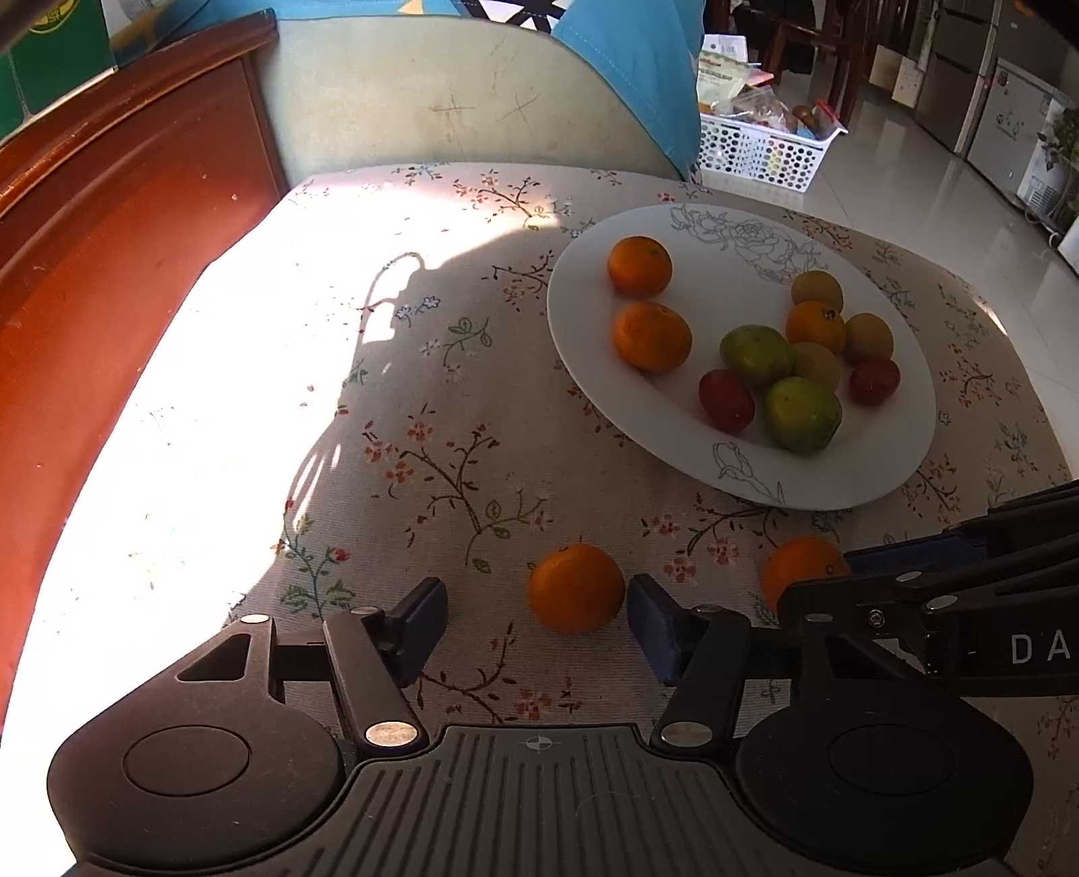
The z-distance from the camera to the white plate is 189 mm.
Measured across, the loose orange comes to 30 mm.
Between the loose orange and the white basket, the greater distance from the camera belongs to the white basket.
